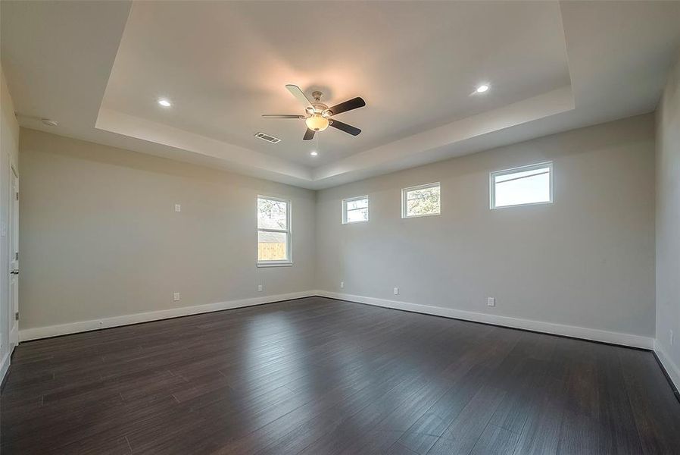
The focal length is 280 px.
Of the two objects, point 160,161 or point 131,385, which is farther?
point 160,161

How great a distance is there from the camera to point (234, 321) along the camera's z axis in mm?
4516

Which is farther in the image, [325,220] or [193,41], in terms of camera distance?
[325,220]

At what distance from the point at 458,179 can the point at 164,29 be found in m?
4.32

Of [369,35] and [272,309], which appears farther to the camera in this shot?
[272,309]

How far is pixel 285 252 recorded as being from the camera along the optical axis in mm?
6633

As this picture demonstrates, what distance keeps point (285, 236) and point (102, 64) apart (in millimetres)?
4640

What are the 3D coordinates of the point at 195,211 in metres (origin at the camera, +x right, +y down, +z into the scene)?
(-2.61, -0.28, 5.15)

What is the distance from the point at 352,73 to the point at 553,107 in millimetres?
2370

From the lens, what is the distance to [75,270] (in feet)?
12.9

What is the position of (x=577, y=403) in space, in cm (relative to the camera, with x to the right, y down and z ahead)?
(175, 130, 210)

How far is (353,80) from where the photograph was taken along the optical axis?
9.98 feet

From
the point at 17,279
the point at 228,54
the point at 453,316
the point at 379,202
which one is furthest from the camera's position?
the point at 379,202

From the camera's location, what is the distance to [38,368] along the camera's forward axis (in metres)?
2.70

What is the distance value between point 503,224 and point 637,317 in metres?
1.77

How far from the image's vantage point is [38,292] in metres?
3.66

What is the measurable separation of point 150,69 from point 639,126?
5459mm

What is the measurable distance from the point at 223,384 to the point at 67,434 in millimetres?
935

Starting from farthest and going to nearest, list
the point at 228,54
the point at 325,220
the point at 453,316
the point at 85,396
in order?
1. the point at 325,220
2. the point at 453,316
3. the point at 228,54
4. the point at 85,396

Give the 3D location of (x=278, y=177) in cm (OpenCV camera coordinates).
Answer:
(-131, -105, 604)

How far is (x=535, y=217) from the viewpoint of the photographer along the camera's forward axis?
4.00m

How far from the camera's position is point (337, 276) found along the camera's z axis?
669 cm

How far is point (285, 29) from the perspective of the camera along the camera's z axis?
7.70 ft
